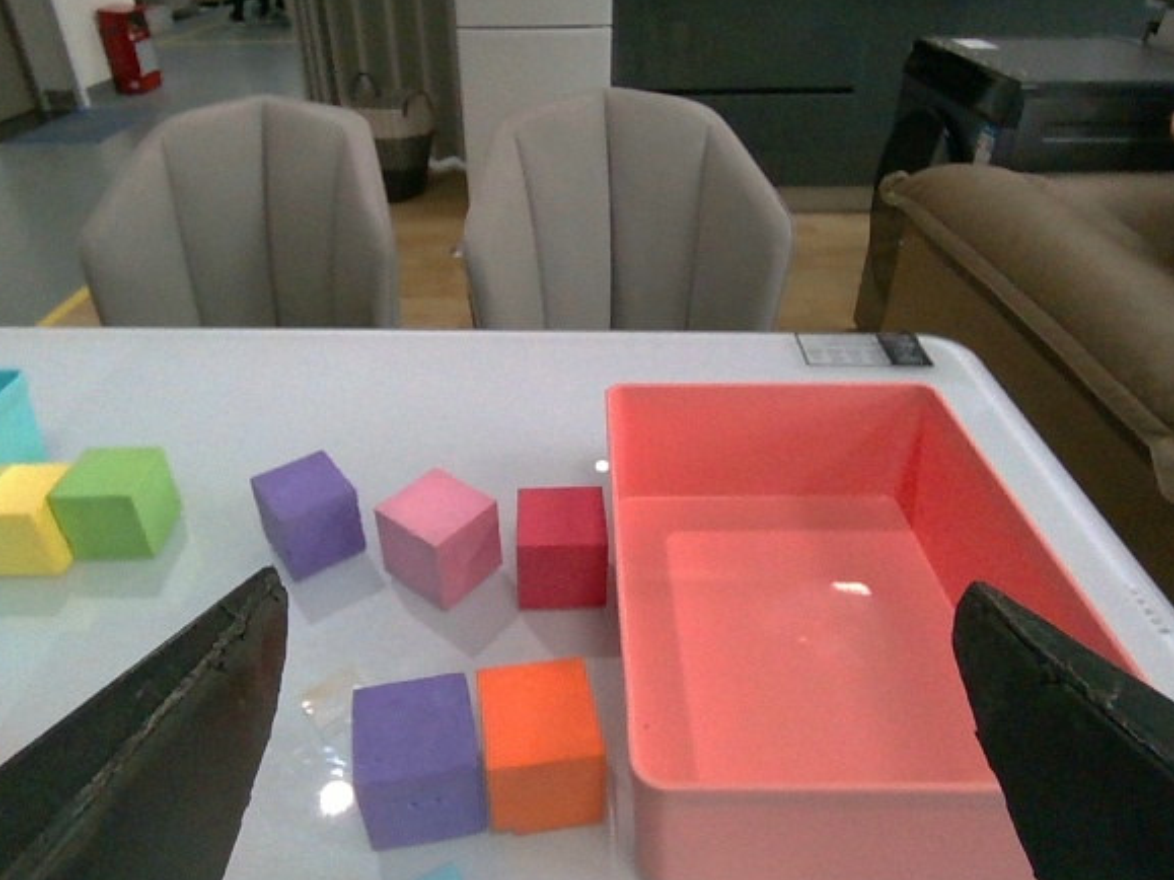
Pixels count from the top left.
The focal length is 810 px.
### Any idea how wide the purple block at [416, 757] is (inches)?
Approx. 2.4 in.

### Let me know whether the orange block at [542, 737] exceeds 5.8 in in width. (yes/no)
No.

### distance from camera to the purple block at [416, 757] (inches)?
Approx. 15.6 in.

